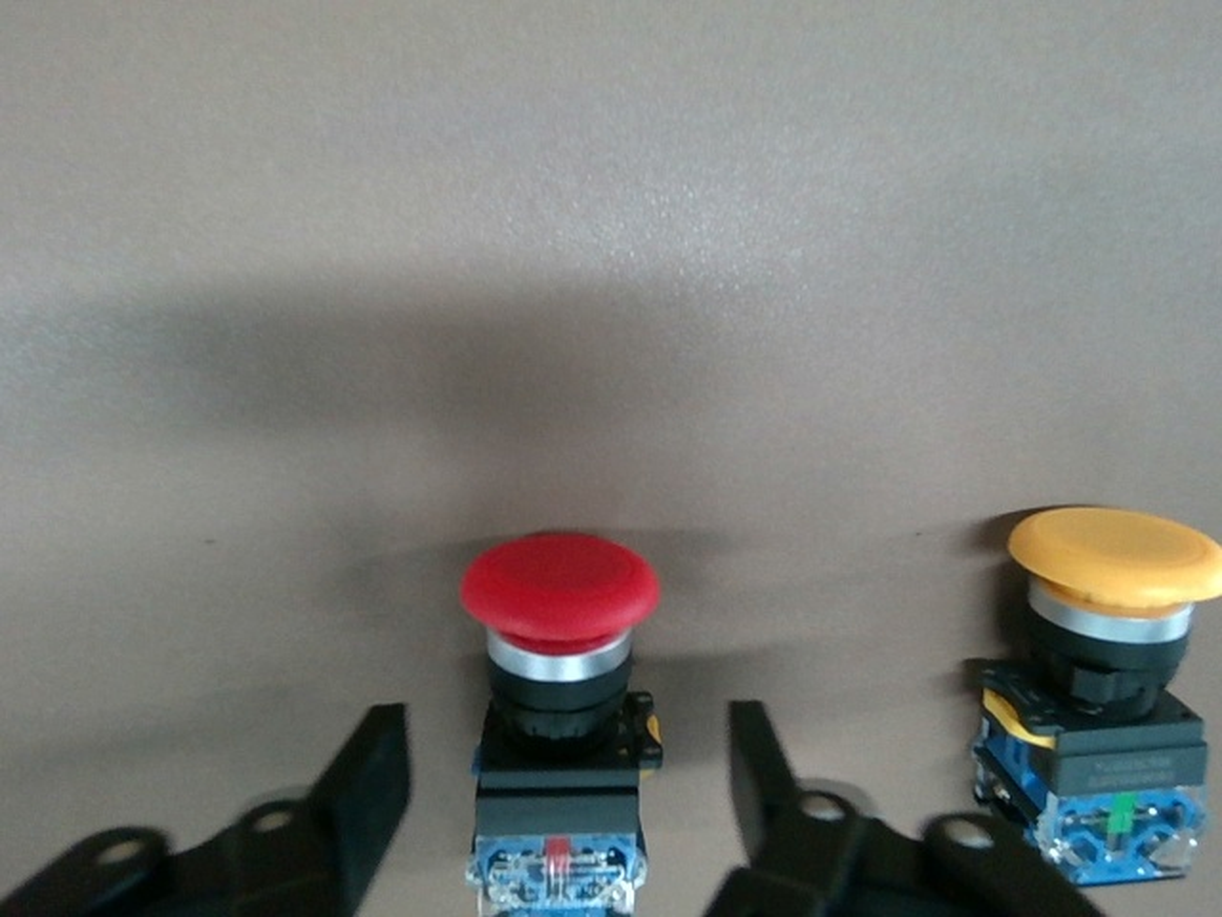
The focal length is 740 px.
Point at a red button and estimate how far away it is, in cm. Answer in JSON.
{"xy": [562, 593], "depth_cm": 13.8}
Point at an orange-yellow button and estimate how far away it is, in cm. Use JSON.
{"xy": [1121, 558], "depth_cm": 14.5}
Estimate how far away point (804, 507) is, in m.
0.16
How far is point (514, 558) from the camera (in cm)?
15.0
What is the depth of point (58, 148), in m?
0.14
